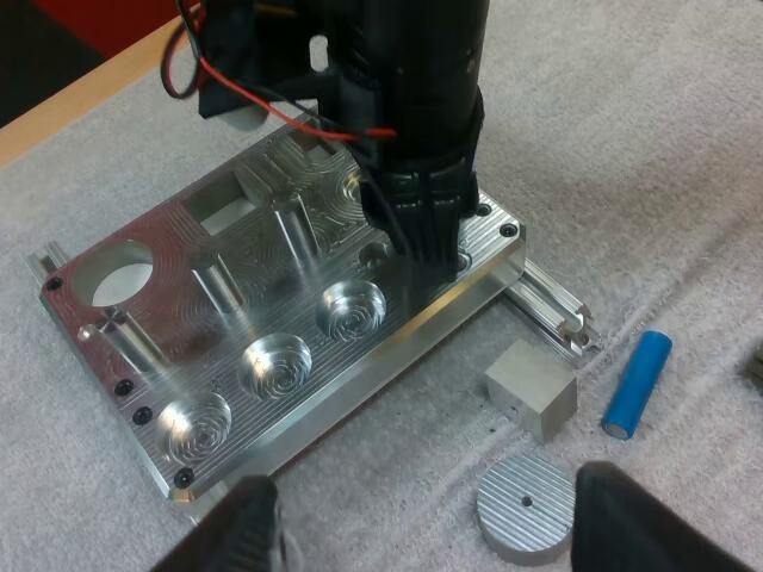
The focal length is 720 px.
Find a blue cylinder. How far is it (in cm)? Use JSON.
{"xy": [652, 350], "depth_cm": 41.7}
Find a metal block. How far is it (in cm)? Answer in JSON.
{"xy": [531, 387], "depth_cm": 38.6}
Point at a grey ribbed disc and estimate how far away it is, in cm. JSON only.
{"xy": [526, 497], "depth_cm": 36.7}
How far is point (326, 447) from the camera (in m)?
0.43
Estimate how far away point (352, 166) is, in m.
0.47
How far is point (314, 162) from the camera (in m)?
0.47
